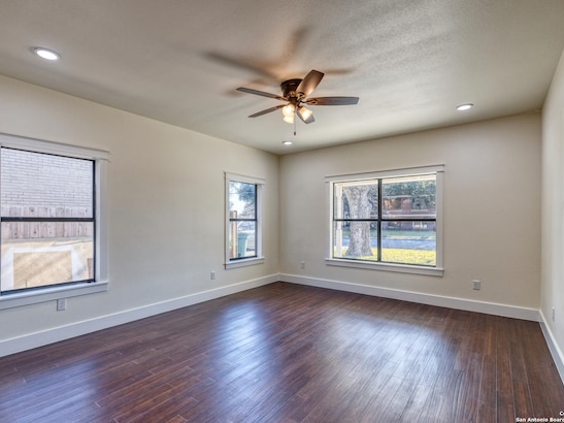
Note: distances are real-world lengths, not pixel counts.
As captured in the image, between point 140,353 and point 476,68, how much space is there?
4.27 metres

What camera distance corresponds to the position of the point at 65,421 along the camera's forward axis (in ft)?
6.50

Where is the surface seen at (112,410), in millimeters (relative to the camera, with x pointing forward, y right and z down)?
(2109, -1205, 1411)

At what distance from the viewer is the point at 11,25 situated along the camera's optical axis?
2.13 meters

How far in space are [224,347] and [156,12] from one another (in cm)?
302

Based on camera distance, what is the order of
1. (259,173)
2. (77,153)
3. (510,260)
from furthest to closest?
(259,173) → (510,260) → (77,153)

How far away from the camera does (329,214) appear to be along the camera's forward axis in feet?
19.5

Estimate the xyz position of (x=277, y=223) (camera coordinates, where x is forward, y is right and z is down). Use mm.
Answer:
(6614, -101, 258)

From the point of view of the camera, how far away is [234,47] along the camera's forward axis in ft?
8.11

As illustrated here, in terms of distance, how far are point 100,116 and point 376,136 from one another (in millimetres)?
4168

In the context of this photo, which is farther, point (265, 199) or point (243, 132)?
point (265, 199)

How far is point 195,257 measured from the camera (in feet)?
15.8

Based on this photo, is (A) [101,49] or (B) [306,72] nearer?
(A) [101,49]

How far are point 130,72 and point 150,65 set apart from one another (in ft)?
0.92

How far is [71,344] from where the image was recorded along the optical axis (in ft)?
10.5

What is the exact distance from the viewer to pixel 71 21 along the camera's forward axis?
6.92 feet

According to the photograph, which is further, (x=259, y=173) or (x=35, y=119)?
(x=259, y=173)

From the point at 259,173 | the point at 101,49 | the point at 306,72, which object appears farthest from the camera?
the point at 259,173

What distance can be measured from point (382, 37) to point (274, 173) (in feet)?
14.1

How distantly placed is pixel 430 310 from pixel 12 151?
5.59m

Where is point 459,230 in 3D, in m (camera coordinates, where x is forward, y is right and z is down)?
(4.62, 2.64, 0.28)

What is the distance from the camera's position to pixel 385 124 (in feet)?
14.9

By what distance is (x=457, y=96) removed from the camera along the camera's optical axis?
3538 mm
